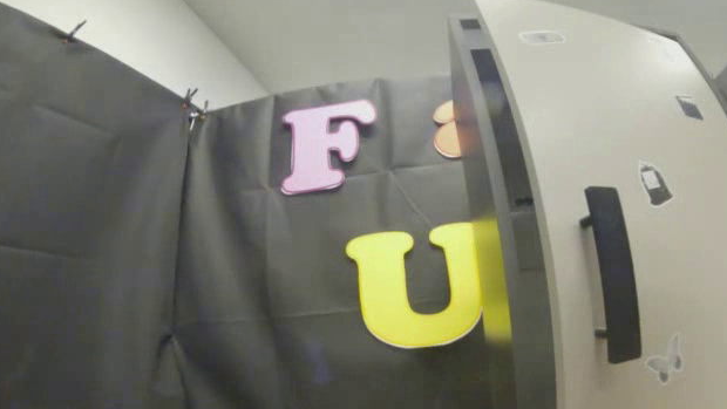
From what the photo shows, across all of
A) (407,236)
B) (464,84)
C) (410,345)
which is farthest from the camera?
(407,236)

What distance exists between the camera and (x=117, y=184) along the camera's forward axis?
0.900 meters

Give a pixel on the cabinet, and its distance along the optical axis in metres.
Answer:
(516, 325), 0.336 metres

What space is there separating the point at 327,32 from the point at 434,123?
5.535 feet

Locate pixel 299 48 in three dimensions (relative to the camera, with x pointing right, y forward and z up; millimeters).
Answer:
(-473, 2477, 1297)

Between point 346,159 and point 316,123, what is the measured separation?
0.646 ft

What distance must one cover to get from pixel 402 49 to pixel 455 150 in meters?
1.834

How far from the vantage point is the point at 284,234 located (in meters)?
1.038

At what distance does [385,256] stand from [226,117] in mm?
815

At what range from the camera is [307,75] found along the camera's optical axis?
109.63 inches

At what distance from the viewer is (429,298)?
2.919 feet

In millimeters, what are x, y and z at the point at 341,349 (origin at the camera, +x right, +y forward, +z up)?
(-61, 885, -416)

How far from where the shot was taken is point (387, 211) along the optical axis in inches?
40.33

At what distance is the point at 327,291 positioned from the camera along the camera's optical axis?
3.136ft

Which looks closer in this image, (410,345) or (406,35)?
(410,345)

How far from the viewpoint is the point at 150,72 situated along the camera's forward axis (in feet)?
4.892

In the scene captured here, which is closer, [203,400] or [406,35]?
[203,400]

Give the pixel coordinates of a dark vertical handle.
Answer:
[615, 275]

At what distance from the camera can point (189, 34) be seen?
1.854 m
